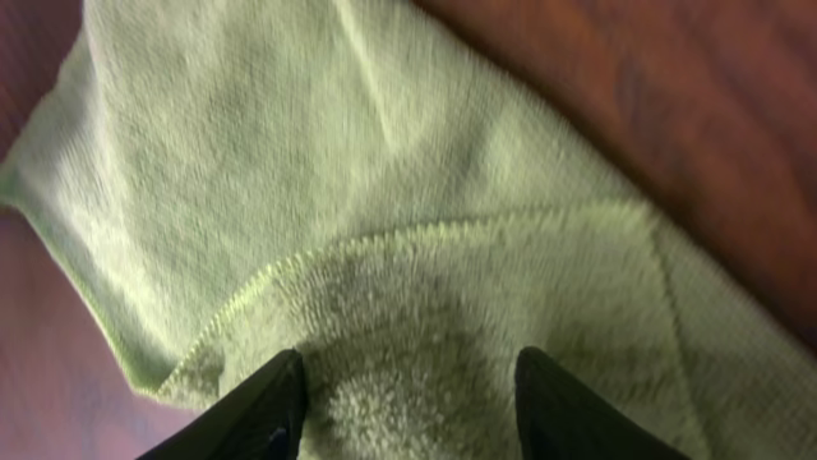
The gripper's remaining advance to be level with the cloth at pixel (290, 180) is 5 centimeters.
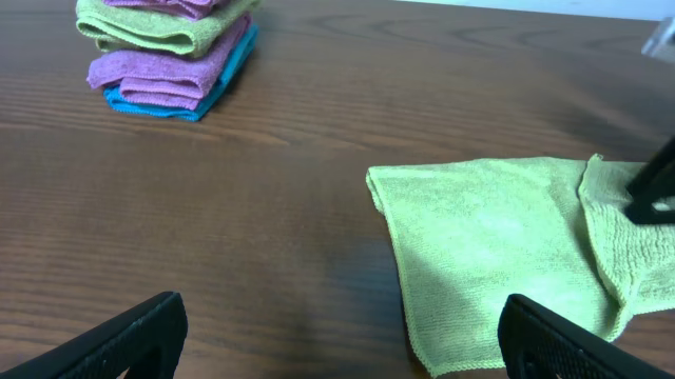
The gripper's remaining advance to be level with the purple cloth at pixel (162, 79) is 24 centimeters.
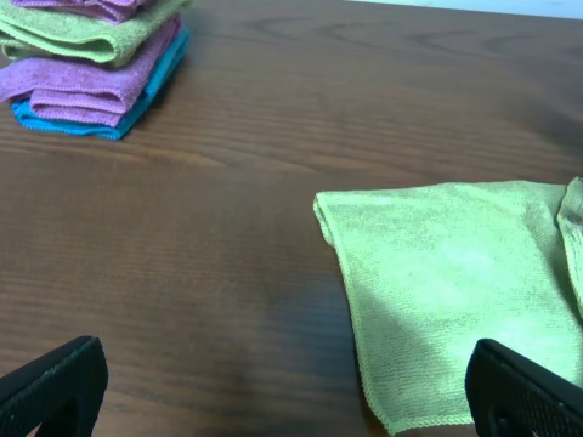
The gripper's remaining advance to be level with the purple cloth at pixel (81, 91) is 24 centimeters.
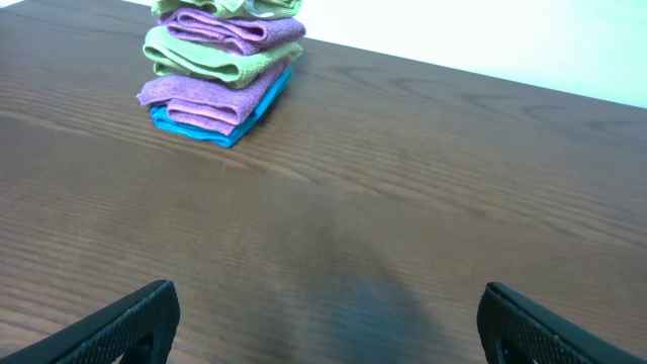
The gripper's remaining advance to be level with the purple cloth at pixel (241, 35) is 27 centimeters.
